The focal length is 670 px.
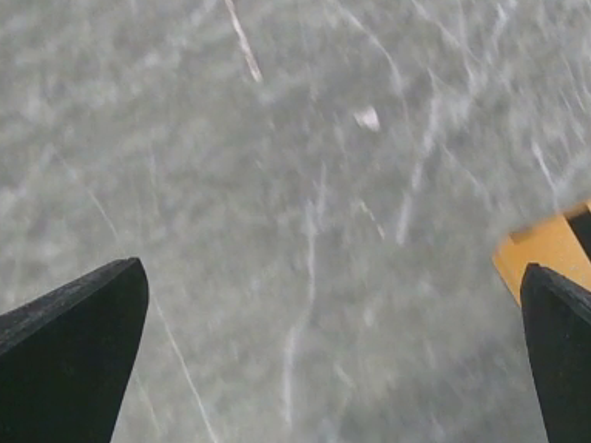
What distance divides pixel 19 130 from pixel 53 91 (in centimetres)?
2.8

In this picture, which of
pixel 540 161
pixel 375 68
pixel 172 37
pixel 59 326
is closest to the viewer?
pixel 59 326

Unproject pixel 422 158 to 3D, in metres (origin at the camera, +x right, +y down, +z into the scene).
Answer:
(0.066, -0.033, 0.342)

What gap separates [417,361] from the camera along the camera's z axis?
1.037ft

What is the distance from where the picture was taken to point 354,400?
1.039 feet

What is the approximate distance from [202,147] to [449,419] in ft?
0.616

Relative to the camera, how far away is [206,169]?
360mm

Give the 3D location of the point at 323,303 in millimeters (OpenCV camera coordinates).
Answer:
(15, 40, 331)

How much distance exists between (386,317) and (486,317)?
0.048m

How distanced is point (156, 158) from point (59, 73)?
0.268 ft

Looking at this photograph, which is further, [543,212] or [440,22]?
[440,22]

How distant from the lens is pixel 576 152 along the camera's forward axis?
32.9 centimetres

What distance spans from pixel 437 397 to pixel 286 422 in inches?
2.85

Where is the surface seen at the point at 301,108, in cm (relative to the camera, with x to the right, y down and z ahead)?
(0.4, -6.1, 36.0)

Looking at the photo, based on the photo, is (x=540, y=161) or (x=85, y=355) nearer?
(x=85, y=355)

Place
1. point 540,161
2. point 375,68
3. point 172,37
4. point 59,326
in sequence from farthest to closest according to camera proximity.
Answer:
point 172,37, point 375,68, point 540,161, point 59,326

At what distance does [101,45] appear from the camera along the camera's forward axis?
1.282 ft

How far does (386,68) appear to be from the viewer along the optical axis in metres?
0.359

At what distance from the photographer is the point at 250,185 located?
1.159 feet

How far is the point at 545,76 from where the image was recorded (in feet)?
1.124

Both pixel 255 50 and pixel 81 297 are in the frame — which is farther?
pixel 255 50

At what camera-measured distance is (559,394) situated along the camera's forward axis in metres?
0.118

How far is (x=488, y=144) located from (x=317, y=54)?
10.7 centimetres
